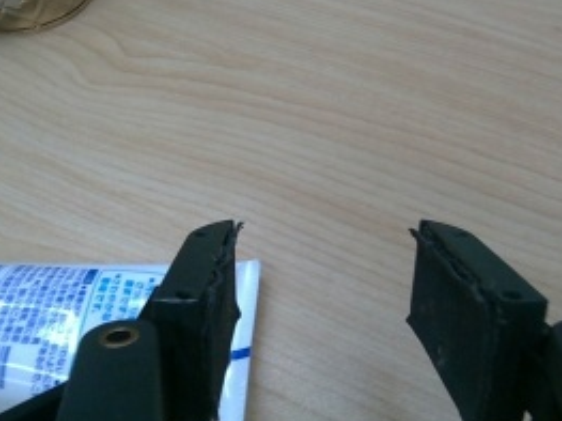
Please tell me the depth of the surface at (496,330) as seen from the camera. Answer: 2.7 in or so.
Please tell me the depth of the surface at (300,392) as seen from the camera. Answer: 5.4 in or so.
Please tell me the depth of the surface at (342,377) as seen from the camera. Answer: 5.5 in or so.
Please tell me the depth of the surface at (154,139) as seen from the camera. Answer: 8.1 in or so.
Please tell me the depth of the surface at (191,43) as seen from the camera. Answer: 9.7 in or so.
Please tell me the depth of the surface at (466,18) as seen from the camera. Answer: 9.5 in or so.
